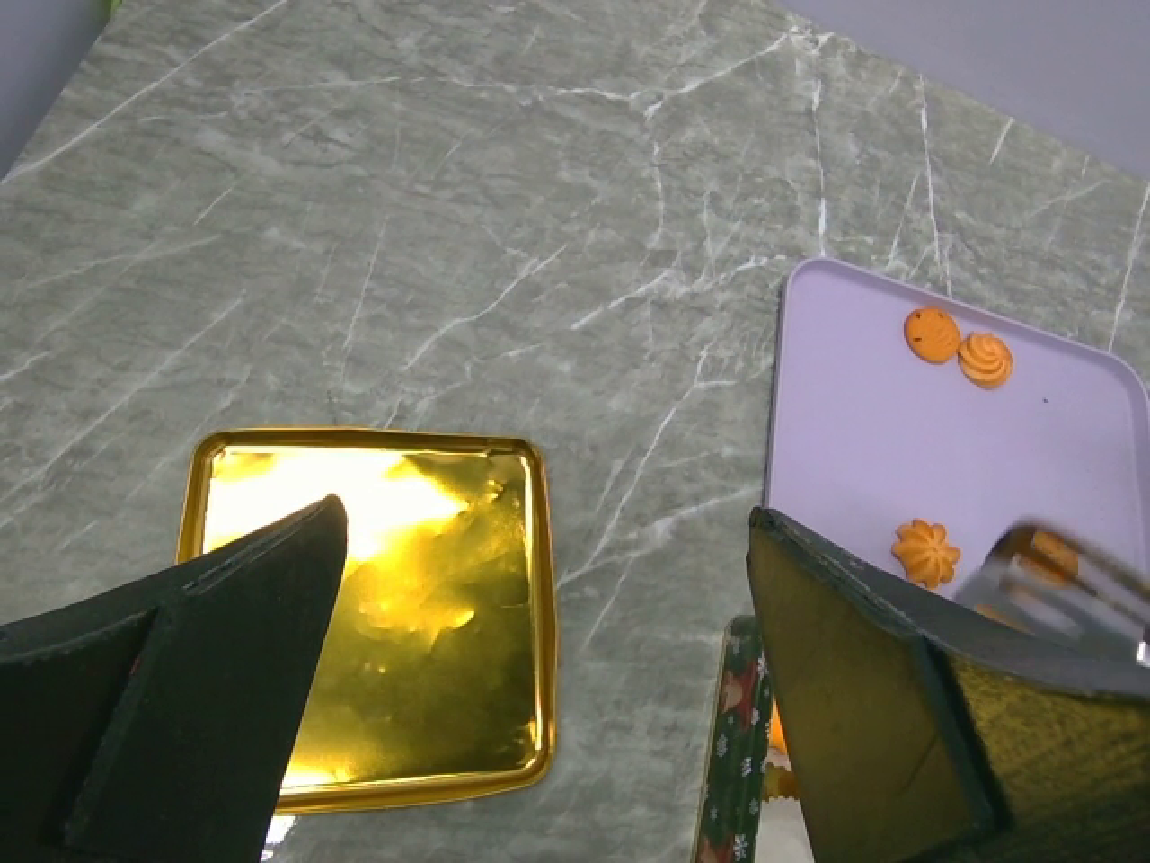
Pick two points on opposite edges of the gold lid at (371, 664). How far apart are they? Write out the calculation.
Actual size: about 18.3 cm
Edges: (356, 428), (381, 809)
Size in the image = sqrt((381 - 356)^2 + (809 - 428)^2) = 382 px
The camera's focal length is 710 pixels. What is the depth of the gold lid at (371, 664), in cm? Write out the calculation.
Depth = focal length * actual size / size in the image = 710 * 18.3 / 382 = 34.0 cm
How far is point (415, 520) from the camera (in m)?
0.365
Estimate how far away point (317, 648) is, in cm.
13.4
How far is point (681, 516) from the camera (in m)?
0.409
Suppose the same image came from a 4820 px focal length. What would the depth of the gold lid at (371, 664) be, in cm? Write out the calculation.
Depth = focal length * actual size / size in the image = 4820 * 18.3 / 382 = 230.9 cm
